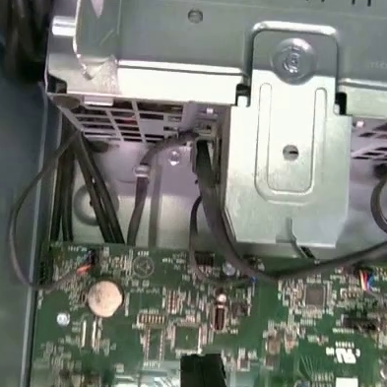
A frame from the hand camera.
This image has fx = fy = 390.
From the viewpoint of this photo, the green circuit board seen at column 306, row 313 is 232 millimeters away.
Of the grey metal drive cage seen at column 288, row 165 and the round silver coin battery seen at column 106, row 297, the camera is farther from the round silver coin battery.
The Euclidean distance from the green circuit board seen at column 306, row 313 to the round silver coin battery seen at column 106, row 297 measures 119 millimeters.
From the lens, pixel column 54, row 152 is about 228 millimeters away.
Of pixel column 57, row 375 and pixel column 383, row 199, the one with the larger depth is pixel column 383, row 199.
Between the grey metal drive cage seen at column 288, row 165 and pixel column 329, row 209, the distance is 24 millimeters.
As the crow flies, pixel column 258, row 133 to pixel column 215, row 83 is 26 millimeters.
